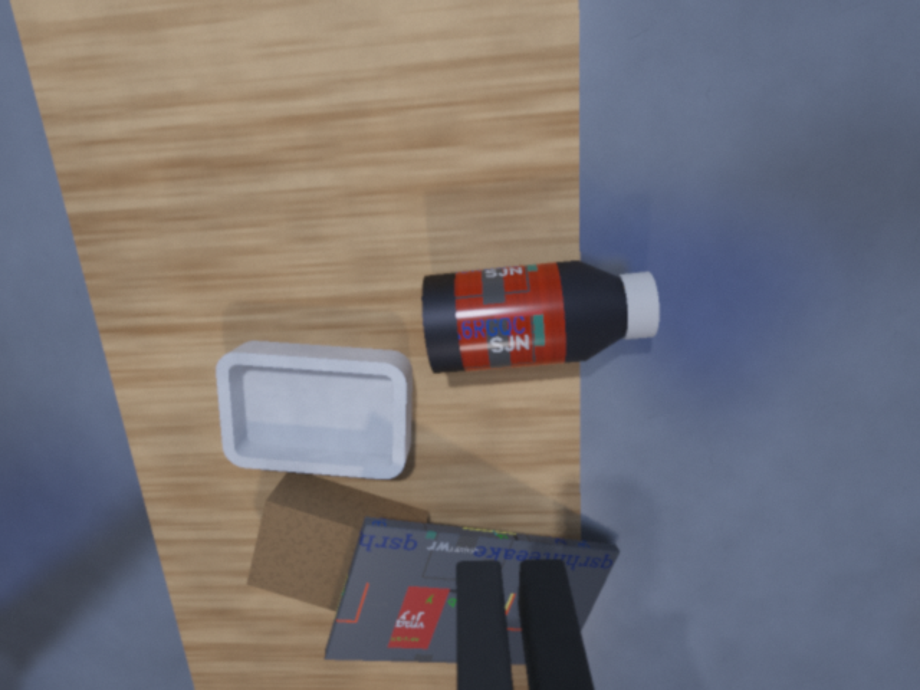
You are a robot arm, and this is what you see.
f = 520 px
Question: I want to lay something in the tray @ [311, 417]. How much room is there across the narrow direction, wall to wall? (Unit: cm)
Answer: 5.3

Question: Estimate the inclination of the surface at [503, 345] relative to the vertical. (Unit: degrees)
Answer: 72

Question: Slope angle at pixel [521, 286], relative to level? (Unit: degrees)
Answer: 47

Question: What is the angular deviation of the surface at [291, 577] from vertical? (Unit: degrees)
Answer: 90

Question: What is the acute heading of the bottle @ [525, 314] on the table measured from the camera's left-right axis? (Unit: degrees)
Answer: 6

